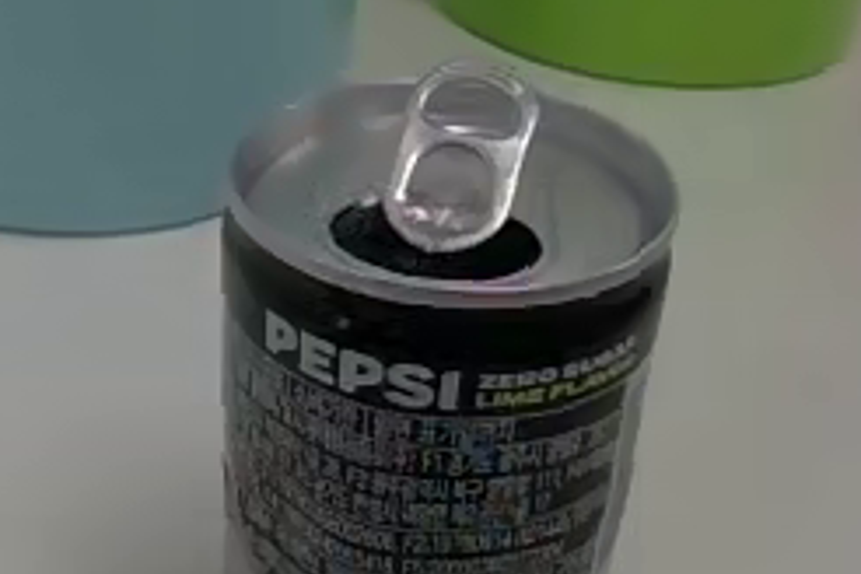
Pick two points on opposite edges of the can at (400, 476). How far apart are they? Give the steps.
Physical size ~ 4.9 cm
Endpoints: (230, 448), (620, 513)
Apparent size = sqrt((620 - 230)**2 + (513 - 448)**2) = 395 px
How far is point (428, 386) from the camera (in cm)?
14.5
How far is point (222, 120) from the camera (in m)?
0.339
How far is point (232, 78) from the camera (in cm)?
33.4
